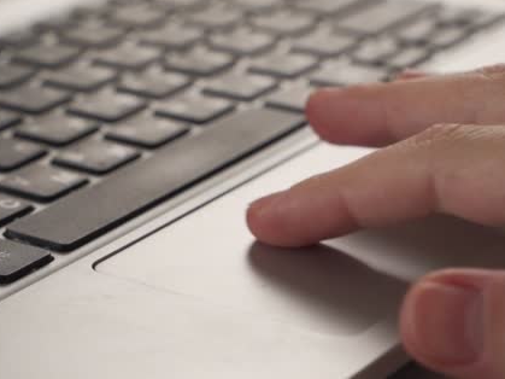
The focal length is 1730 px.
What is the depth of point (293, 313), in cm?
33.8
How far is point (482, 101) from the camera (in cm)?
38.8
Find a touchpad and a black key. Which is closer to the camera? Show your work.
Touchpad: pixel (313, 272), depth ≈ 35.4 cm
Black key: pixel (153, 179), depth ≈ 39.7 cm
Depths: 35.4 < 39.7
Closer: touchpad
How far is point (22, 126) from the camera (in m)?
0.431
